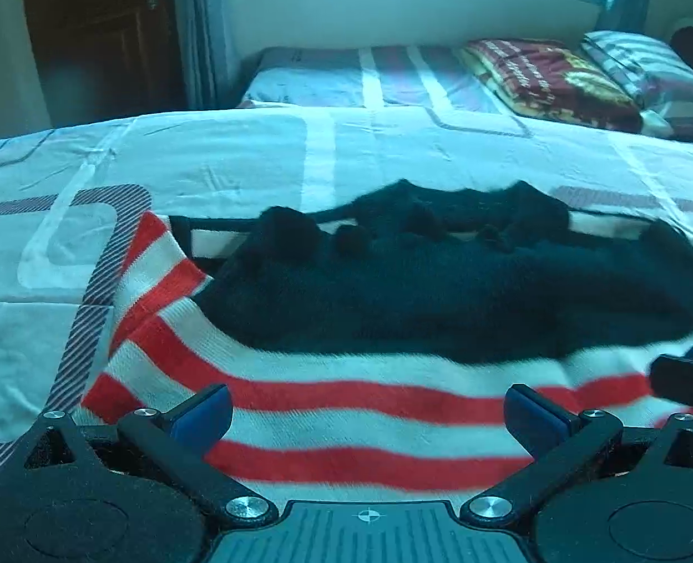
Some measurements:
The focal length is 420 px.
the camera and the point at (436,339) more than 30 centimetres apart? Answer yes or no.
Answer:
No.
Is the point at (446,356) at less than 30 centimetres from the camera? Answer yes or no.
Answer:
Yes.
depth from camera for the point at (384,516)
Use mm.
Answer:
The camera is 59 millimetres from the point at (384,516).
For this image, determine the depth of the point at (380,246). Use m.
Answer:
That's 0.252 metres.
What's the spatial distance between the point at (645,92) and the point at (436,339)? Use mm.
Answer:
Around 1468 millimetres.
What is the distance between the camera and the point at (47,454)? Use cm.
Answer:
Roughly 7.2 centimetres from the viewpoint.
